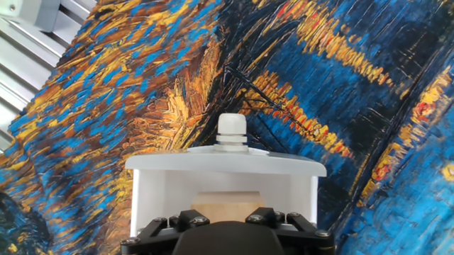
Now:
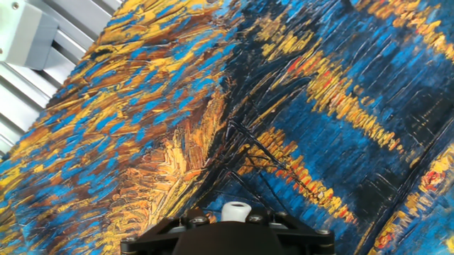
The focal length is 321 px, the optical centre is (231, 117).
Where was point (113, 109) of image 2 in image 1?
[117, 63]
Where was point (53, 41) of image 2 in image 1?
[60, 5]
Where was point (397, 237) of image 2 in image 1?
[394, 169]
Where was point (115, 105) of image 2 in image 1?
[119, 60]
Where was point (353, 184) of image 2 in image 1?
[347, 119]
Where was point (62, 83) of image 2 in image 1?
[70, 43]
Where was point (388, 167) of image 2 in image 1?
[379, 101]
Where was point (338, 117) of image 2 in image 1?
[327, 57]
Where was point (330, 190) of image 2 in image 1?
[325, 126]
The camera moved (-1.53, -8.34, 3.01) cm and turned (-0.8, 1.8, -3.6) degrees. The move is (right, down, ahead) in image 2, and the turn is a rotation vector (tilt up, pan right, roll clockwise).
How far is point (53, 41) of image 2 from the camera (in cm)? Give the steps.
In image 1: (60, 5)
Lens distortion: small
With the camera's turn undone = (60, 5) rotated by (0.8, -1.8, 3.6) degrees = (54, -13)
Shift in y = -13 - 41 = -54 px
Pixels from centre = -13 - 117 = -130 px
Depth = (focal length · move down - pixels from centre · move ahead) / shift = (321 · (-8.34) - (-130) · 3.01) / (-54) = (-2677.14 - (-391.3)) / (-54) = -2285.84 / (-54) = 42.3 cm
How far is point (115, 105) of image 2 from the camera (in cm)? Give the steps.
In image 1: (119, 60)
Lens distortion: small
With the camera's turn undone = (119, 60) rotated by (0.8, -1.8, 3.6) degrees = (111, 47)
Shift in y = 47 - 105 = -58 px
Pixels from centre = 47 - 117 = -70 px
Depth = (focal length · move down - pixels from centre · move ahead) / shift = (321 · (-8.34) - (-70) · 3.01) / (-58) = (-2677.14 - (-210.7)) / (-58) = -2466.44 / (-58) = 42.5 cm
